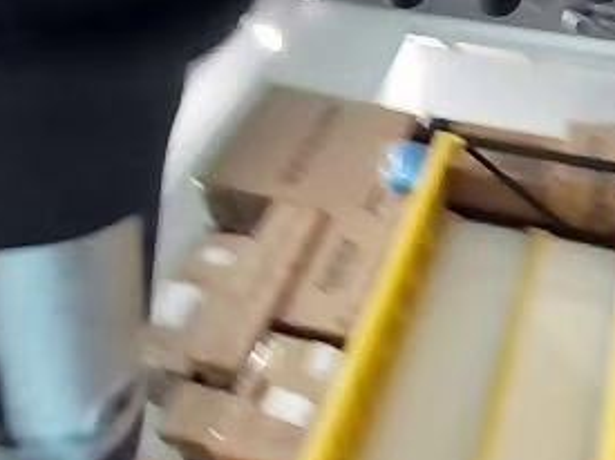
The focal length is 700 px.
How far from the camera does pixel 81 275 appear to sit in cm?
11.0

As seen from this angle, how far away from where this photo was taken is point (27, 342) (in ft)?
0.384

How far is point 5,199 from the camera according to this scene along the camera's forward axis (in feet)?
0.251

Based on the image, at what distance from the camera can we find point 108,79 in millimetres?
67

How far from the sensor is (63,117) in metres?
0.068

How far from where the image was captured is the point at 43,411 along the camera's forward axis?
0.136 metres
